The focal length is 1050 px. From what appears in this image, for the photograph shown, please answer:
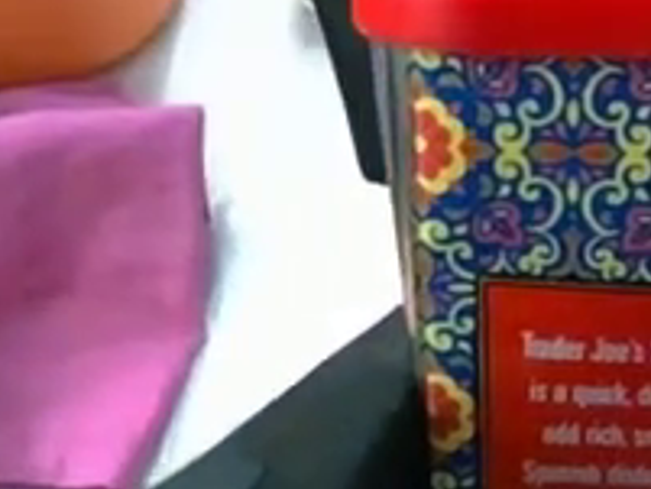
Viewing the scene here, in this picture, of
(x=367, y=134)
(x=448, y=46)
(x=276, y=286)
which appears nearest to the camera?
(x=448, y=46)

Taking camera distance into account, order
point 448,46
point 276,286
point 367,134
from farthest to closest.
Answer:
point 276,286
point 367,134
point 448,46

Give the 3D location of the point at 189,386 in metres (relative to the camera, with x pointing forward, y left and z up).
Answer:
(0.373, 0.043, -0.047)

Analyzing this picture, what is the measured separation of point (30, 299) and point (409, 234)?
33.3 centimetres

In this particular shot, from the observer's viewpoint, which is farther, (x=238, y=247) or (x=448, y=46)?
(x=238, y=247)

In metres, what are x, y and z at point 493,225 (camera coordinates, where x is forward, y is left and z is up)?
(0.073, -0.012, 0.001)

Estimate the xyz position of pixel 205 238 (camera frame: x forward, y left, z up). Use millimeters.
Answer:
(381, 40, 3)

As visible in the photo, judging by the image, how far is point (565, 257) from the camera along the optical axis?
0.072 metres

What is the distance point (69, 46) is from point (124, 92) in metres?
0.027

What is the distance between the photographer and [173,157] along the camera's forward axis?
36.9 cm

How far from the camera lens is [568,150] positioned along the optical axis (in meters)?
0.069

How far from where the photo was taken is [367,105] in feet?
0.317

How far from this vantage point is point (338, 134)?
407 millimetres

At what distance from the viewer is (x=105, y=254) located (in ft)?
1.261

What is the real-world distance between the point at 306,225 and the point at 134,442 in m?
0.093

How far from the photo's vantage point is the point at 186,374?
14.71 inches

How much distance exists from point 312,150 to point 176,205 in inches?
2.34

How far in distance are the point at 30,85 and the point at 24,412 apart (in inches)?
5.18

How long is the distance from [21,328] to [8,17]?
114 mm

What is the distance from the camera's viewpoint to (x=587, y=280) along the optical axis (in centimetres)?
7.3

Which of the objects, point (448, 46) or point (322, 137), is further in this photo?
point (322, 137)

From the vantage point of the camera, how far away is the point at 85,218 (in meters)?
0.379
